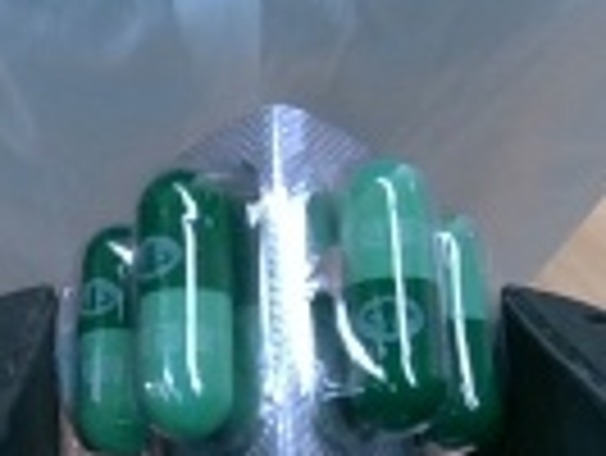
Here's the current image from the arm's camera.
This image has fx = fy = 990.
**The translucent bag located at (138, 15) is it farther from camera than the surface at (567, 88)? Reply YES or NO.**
NO

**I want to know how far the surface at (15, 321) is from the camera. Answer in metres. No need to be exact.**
0.09 metres

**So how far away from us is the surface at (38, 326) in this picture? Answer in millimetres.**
89 millimetres

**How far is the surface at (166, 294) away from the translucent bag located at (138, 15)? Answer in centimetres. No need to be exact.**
6 centimetres

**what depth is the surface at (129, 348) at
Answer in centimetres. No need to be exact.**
9 centimetres

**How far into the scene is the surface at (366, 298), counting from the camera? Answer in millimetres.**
87 millimetres

